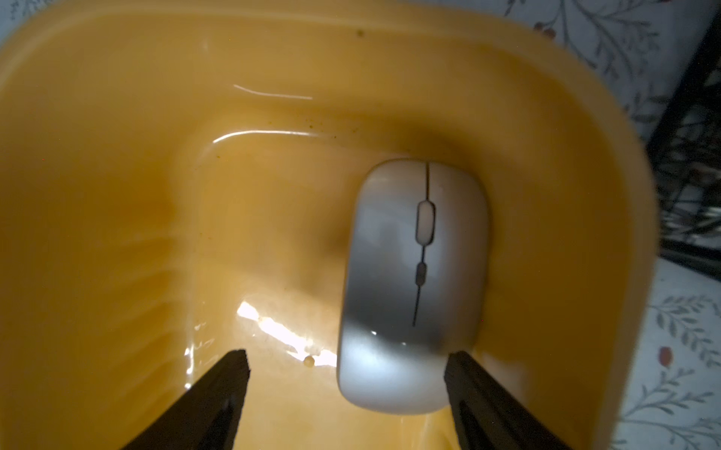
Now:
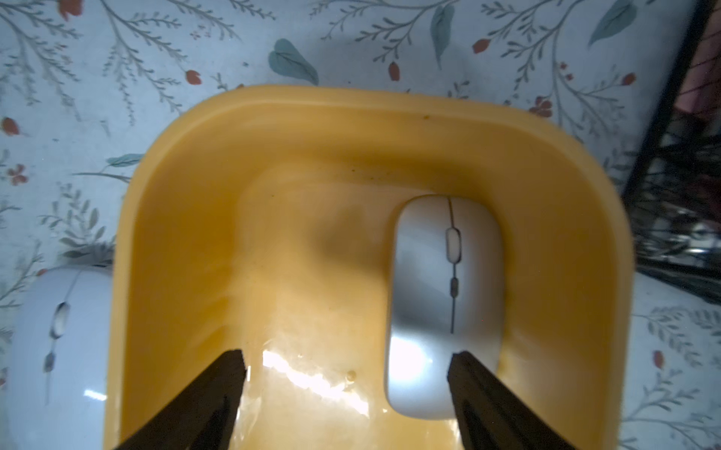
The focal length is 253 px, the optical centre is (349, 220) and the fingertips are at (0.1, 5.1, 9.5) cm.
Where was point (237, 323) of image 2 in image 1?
[182, 300]
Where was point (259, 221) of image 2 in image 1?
[203, 188]
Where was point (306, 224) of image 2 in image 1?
[257, 192]
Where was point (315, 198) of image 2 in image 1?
[268, 160]
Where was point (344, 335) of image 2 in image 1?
[301, 318]
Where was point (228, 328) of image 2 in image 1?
[171, 306]
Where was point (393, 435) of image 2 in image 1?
[352, 424]
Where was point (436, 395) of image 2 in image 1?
[392, 390]
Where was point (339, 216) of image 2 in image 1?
[295, 183]
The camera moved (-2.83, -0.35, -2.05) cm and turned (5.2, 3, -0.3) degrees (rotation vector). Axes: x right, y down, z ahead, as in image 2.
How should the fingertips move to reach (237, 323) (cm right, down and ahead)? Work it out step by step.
Match in image 1: (182, 300)
Lens distortion: small
Without the rotation = (182, 300) rotated by (-5.2, -3, 0.3) degrees = (155, 329)
Parallax in x = 155 - 237 = -82 px
Pixels from centre = 155 - 349 = -194 px
Depth = (focal length * move right - pixels from centre * move ahead) / parallax = (253 * (-2.83) - (-194) * (-2.05)) / (-82) = (-715.99 - 397.7) / (-82) = -1113.69 / (-82) = 13.6 cm
Right of the camera ~ -6.0 cm
Down from the camera ~ 5.2 cm
Offset = (right, down, depth) - fingertips = (-6.0, 5.2, 13.6) - (0.1, 5.1, 9.5) = (-6.1, 0.1, 4.1) cm
Would closing now pinch that exact spot? no
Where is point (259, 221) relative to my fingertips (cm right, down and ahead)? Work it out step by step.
Match in image 1: (203, 188)
Lens distortion: small
Without the rotation = (203, 188) rotated by (-5.2, -3, 0.3) degrees = (186, 210)
Parallax in x = 186 - 259 = -73 px
Pixels from centre = 186 - 349 = -163 px
Depth = (focal length * move right - pixels from centre * move ahead) / parallax = (253 * (-2.83) - (-163) * (-2.05)) / (-73) = (-715.99 - 334.15) / (-73) = -1050.14 / (-73) = 14.4 cm
Right of the camera = (x - centre x) * depth / focal length = (259 - 349) * 14.4 / 253 = -5.1 cm
Down from the camera = (y - centre y) * depth / focal length = (221 - 220) * 14.4 / 253 = 0.1 cm
Offset = (right, down, depth) - fingertips = (-5.1, 0.1, 14.4) - (0.1, 5.1, 9.5) = (-5.2, -5.0, 4.9) cm
Would closing now pinch that exact spot? no
